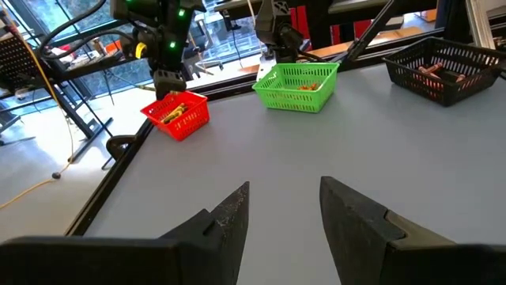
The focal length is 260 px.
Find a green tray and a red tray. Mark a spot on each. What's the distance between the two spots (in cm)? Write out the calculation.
Green tray: pixel (290, 75), depth ~ 59.5 cm
Red tray: pixel (194, 118), depth ~ 56.6 cm
Offset in the image plane ~ 24.0 cm
Depth offset = 59.5 - 56.6 = 2.9 cm
Total distance = sqrt(offset in the image plane**2 + depth offset**2) = sqrt(24.0**2 + 2.9**2) = 24.2 cm
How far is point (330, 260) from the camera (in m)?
0.280
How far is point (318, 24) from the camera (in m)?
0.879
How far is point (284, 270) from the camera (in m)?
0.285
